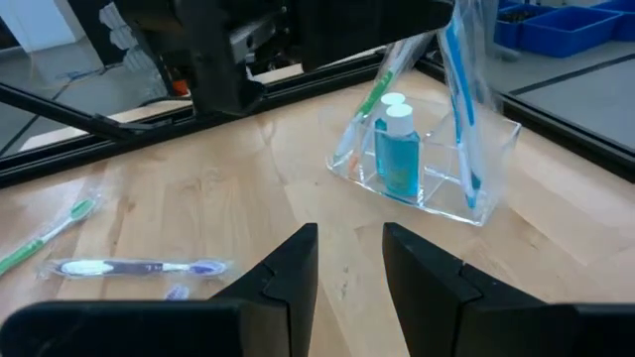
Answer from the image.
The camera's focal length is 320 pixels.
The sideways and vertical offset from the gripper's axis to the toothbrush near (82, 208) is 11.4 inches to the left and 4.3 inches down.
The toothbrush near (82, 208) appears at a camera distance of 14.8 inches.
